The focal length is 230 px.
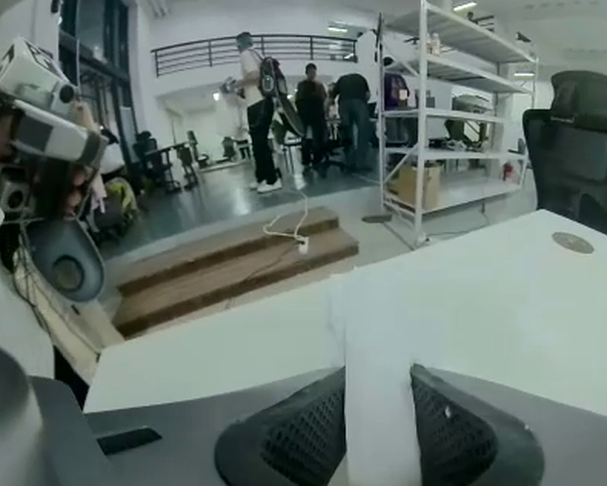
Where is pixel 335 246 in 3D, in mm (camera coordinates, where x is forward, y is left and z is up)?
(1684, -230, -27)

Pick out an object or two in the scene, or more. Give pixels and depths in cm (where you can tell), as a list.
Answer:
- shelf rack [440, 96]
- tissue [375, 326]: 12.9 cm

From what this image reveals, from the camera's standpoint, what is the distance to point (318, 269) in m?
1.633

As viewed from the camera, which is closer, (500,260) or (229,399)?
(229,399)

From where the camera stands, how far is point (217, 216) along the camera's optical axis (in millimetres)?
2264

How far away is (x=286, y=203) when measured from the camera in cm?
223.1

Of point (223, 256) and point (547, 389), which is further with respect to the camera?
point (223, 256)

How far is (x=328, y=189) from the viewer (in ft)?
8.134

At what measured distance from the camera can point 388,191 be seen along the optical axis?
2287 mm

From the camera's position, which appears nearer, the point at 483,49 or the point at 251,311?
the point at 251,311

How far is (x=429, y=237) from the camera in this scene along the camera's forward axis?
1.710 m

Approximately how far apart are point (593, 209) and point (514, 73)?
10.764 feet

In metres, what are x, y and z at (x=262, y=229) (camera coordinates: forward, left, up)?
(1.932, 0.333, 0.104)

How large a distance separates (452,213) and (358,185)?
3.530 ft

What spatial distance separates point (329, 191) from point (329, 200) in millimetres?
162

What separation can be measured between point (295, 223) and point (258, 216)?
1.371ft

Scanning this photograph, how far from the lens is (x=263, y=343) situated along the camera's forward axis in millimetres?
159

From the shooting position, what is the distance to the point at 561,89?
0.325 m
